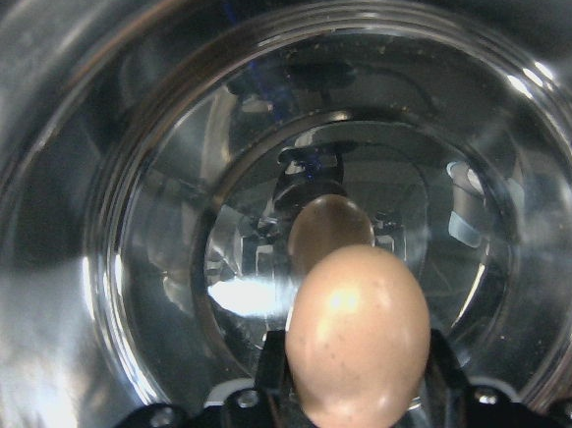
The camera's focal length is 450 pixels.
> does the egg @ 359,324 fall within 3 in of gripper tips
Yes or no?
yes
